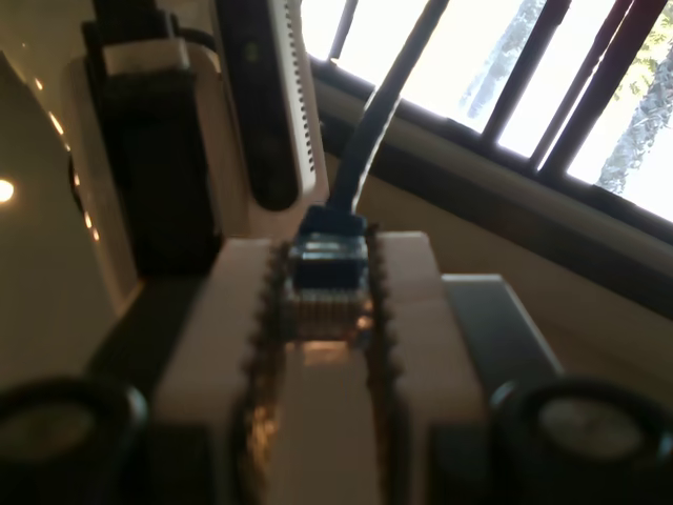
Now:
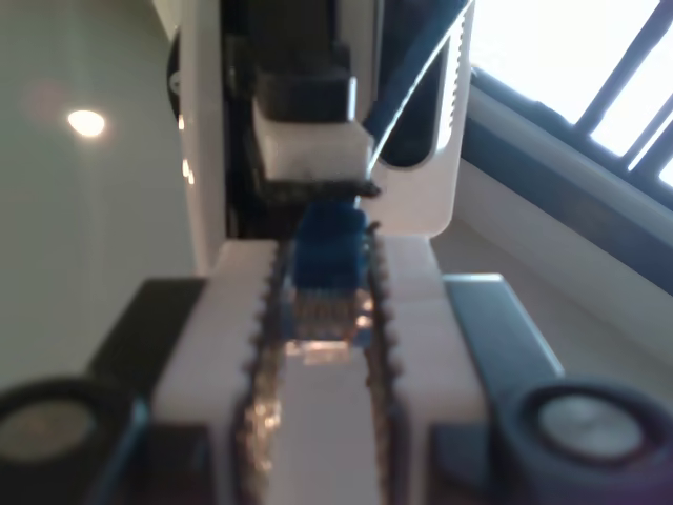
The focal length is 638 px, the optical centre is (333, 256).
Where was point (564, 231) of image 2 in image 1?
[488, 236]
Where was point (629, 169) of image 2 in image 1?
[538, 170]
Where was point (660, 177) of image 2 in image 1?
[569, 172]
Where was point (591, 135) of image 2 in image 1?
[498, 141]
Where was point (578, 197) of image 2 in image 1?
[496, 201]
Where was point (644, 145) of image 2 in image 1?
[548, 145]
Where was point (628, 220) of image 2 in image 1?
[545, 217]
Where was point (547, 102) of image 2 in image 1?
[453, 116]
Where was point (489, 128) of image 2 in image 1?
[403, 147]
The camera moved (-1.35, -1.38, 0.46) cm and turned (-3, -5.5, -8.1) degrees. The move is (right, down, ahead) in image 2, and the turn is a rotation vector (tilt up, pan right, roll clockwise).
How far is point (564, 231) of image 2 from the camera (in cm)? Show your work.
In image 1: (488, 236)
Lens distortion: small
Without the rotation = (488, 236) rotated by (3, 5.5, 8.1) degrees = (559, 229)
Parallax in x = 559 - 564 = -5 px, too small to triangulate
Depth by eye ≈ 261.5 cm
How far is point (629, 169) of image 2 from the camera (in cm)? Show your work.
In image 1: (538, 170)
Lens distortion: small
Without the rotation = (538, 170) rotated by (3, 5.5, 8.1) degrees = (623, 168)
Parallax in x = 623 - 629 = -6 px, too small to triangulate
Depth by eye ≈ 248.9 cm
